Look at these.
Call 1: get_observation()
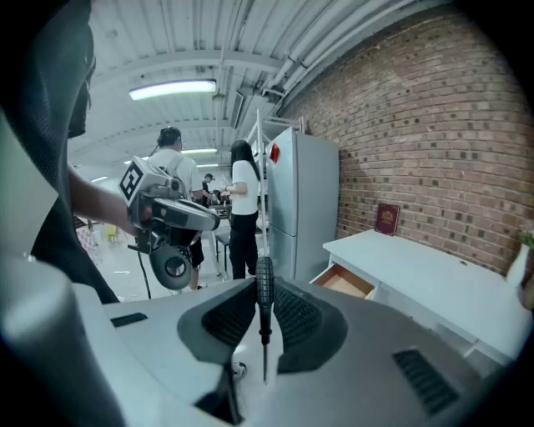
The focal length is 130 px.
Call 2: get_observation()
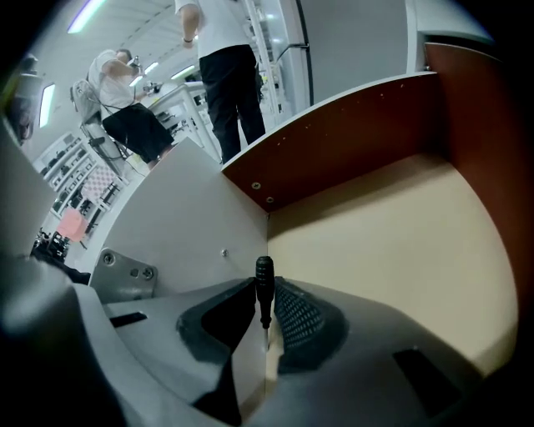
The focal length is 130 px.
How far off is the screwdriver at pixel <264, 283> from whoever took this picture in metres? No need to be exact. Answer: 0.11 meters
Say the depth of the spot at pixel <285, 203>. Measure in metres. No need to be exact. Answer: 0.19 meters
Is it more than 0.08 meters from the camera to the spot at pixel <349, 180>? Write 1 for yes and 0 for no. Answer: 1
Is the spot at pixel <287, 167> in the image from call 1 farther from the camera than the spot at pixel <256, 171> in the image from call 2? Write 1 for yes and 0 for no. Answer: 1
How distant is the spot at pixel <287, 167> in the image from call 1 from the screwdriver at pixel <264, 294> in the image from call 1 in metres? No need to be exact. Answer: 0.96 meters
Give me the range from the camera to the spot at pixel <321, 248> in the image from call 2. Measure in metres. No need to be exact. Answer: 0.13 meters
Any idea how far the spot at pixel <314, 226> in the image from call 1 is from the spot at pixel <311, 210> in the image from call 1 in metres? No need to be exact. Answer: 0.16 meters
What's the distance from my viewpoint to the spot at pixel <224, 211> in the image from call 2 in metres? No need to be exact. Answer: 0.14 meters
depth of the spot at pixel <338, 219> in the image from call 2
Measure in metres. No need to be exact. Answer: 0.13 meters
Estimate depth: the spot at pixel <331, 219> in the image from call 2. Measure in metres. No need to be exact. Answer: 0.14 meters
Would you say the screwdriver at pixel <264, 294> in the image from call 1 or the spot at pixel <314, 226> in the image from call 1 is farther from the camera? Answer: The spot at pixel <314, 226> in the image from call 1
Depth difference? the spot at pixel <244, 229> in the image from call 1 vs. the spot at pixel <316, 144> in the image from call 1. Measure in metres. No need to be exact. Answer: 0.28 meters
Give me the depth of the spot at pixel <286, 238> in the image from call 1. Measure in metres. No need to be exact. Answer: 1.08 meters
